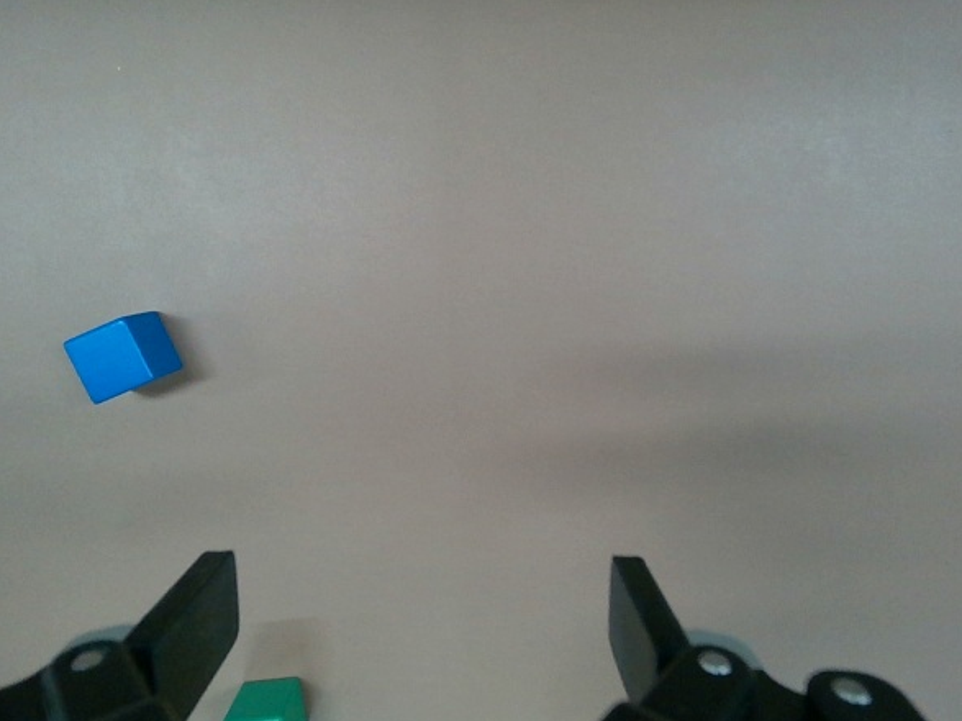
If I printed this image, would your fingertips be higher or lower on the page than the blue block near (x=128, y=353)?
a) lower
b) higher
a
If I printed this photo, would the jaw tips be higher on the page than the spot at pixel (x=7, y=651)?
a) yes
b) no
a
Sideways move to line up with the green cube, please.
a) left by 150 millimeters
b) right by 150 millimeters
a
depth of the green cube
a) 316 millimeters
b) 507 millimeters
b
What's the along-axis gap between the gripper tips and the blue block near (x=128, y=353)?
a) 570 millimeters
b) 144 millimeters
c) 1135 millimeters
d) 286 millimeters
d
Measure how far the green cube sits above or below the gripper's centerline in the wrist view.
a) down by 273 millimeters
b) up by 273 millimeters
a
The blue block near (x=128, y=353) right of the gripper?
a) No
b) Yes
a
